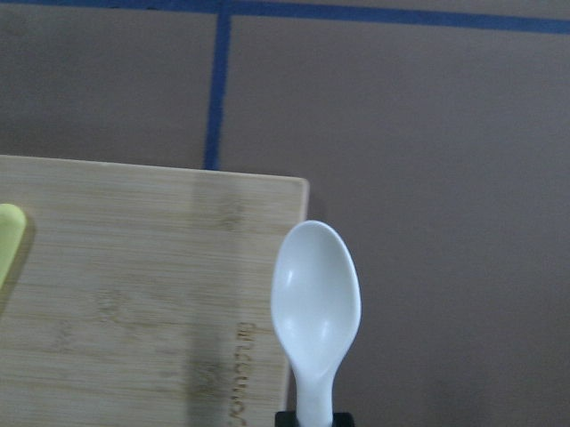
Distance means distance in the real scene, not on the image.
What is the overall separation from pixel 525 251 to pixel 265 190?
0.549 feet

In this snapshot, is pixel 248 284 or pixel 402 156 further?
pixel 402 156

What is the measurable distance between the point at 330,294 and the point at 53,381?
175 mm

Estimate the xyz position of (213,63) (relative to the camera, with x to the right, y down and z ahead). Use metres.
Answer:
(-0.046, -0.098, 0.267)

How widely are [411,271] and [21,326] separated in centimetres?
23.1

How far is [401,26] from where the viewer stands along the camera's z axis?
27.0 cm

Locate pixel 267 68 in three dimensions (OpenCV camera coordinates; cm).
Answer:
(-1.1, -9.5, 26.7)

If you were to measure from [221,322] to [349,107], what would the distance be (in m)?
0.15

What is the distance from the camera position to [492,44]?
27.0 cm

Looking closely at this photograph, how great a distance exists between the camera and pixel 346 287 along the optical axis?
167 millimetres

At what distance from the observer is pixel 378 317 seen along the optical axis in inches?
10.05

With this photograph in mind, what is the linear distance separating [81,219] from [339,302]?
0.16m

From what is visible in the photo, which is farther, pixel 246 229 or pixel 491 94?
pixel 491 94

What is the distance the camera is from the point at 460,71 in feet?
0.88

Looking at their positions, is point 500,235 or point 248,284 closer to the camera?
point 248,284

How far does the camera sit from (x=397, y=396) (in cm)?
25.2

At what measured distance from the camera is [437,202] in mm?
262

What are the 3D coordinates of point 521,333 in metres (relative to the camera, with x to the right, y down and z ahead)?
(0.146, 0.073, 0.256)

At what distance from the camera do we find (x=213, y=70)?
266 millimetres

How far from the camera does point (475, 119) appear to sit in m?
0.27

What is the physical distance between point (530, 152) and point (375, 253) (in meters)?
0.12
